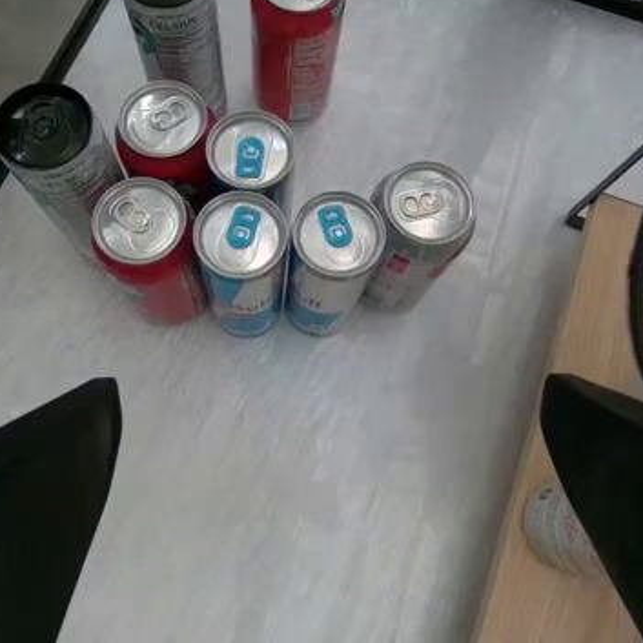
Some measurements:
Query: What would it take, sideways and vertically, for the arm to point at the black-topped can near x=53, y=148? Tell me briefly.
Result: Adjust 12.8 centimetres left and 2.8 centimetres up.
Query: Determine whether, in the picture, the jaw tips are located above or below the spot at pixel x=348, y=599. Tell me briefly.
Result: The jaw tips appear above the spot at pixel x=348, y=599 in the picture.
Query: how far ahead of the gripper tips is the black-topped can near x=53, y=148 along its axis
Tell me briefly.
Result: Looks like 22.7 centimetres.
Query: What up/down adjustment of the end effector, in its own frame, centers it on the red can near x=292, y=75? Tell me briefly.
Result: The gripper should go 6.8 centimetres up.
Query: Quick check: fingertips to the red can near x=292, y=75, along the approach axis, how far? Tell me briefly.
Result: Around 36.4 centimetres forward.
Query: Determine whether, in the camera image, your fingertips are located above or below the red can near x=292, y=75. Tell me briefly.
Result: In the camera image, the fingertips are below the red can near x=292, y=75.
